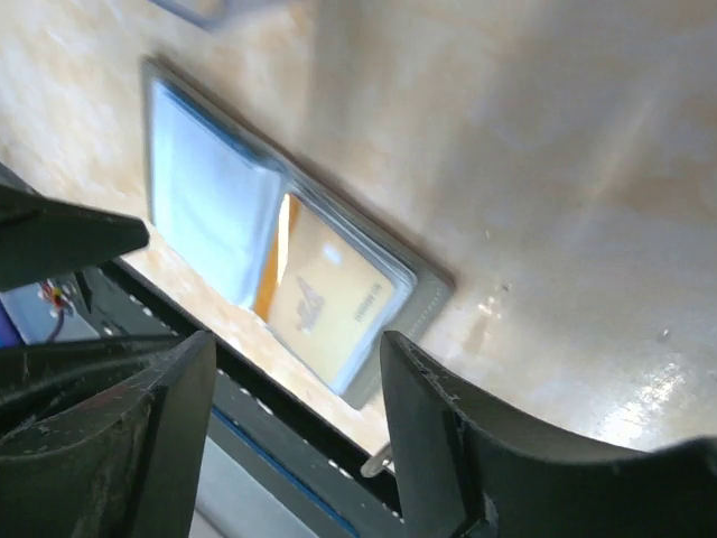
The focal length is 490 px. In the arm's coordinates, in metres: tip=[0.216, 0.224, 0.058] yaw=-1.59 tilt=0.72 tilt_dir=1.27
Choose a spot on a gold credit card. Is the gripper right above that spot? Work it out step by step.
Gold credit card: pixel (325, 294)
Going straight down, the gripper lands at: (374, 274)
Offset right in the picture ~ -0.022 m
Offset up in the picture ~ -0.022 m
Picture right, in the arm's axes = (cos(yaw), sin(yaw)) = (cos(-1.59), sin(-1.59)) = (-0.019, -1.000)
Picture up, in the arm's axes = (-sin(yaw), cos(yaw)) = (1.000, -0.019)
Move = offset right * picture right + offset up * picture up = -0.022 * (-0.019, -1.000) + (-0.022) * (1.000, -0.019) = (-0.022, 0.022) m
Goal = tip + move = (0.216, 0.224) + (-0.022, 0.022) = (0.194, 0.246) m
Length of the move = sqrt((-0.022)**2 + 0.022**2) = 0.031 m
Lined up (within 0.02 m)? 0.031 >= 0.02, so no
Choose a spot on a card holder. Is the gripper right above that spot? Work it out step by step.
Card holder: pixel (301, 262)
Going straight down, the gripper lands at: (374, 274)
Offset right in the picture ~ -0.035 m
Offset up in the picture ~ -0.013 m, ignoring height (the point only appears above the landing spot because of the viewpoint)
Picture right, in the arm's axes = (cos(yaw), sin(yaw)) = (cos(-1.59), sin(-1.59)) = (-0.019, -1.000)
Picture up, in the arm's axes = (-sin(yaw), cos(yaw)) = (1.000, -0.019)
Move = offset right * picture right + offset up * picture up = -0.035 * (-0.019, -1.000) + (-0.013) * (1.000, -0.019) = (-0.012, 0.035) m
Goal = tip + move = (0.216, 0.224) + (-0.012, 0.035) = (0.204, 0.259) m
Length of the move = sqrt((-0.012)**2 + 0.035**2) = 0.037 m
Lined up (within 0.02 m)? 0.037 >= 0.02, so no
